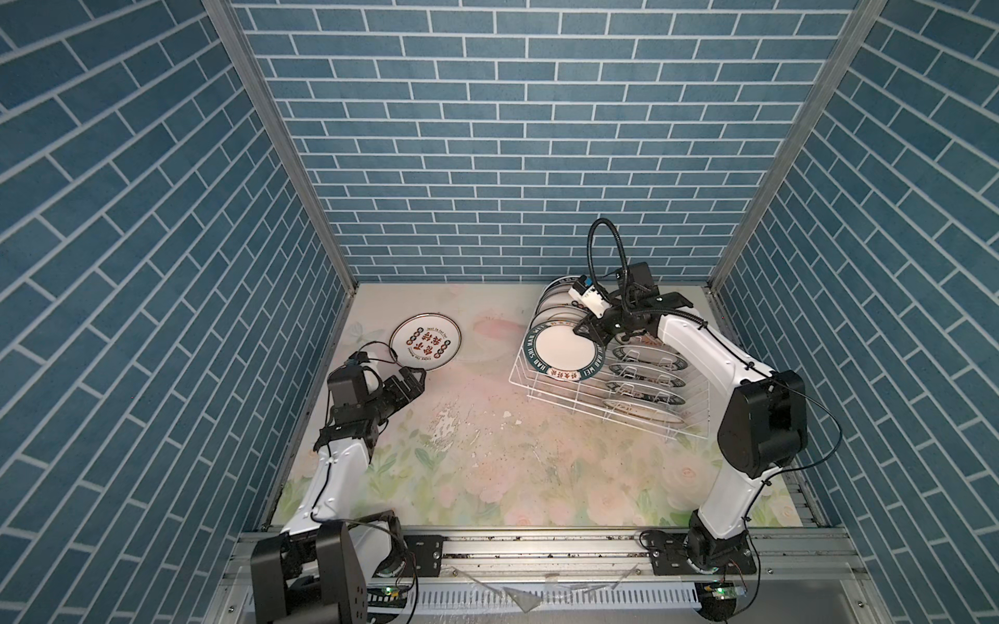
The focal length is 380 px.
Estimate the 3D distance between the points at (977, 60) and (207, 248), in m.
1.265
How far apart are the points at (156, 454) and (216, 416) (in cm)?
12.2
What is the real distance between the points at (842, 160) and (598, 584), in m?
0.979
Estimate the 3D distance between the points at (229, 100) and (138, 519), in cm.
75.1
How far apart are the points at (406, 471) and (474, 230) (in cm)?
66.4
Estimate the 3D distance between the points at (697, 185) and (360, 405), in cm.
96.1
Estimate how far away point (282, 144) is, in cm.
88.5
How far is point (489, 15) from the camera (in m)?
0.728
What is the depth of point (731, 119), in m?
0.879
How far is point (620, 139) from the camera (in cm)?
90.9
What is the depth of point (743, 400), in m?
0.480
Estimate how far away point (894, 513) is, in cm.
68.2
